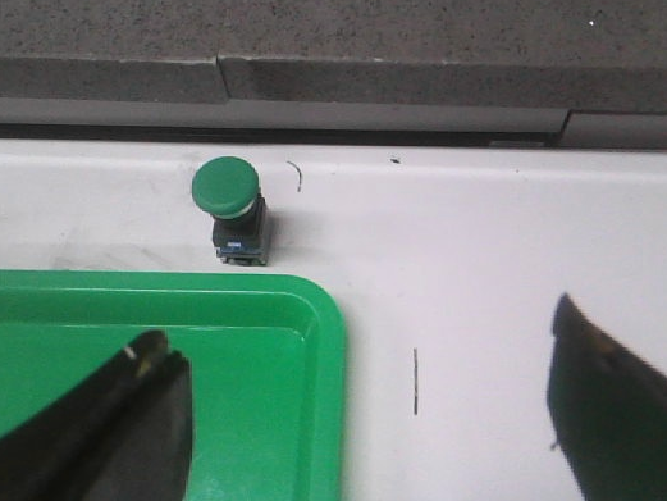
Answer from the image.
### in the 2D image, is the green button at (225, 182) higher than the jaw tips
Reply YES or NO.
YES.

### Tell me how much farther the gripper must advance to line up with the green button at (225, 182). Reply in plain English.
In the gripper's forward direction, the gap from the tips to the green button at (225, 182) measures 23.5 centimeters.

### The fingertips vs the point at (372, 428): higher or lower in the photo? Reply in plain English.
The fingertips are higher in the photo.

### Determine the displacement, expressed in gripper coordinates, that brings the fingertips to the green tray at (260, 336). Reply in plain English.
In the tool frame, the offset from the fingertips to the green tray at (260, 336) is 6.0 centimeters to the left, 14.0 centimeters down and 23.0 centimeters forward.

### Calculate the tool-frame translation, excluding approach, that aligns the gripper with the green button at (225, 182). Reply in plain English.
To center the green button at (225, 182) on the tool axis, the gripper moves 7.5 centimeters to the left and 4.4 centimeters down.

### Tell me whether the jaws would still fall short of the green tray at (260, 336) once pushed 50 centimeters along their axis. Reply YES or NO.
NO.

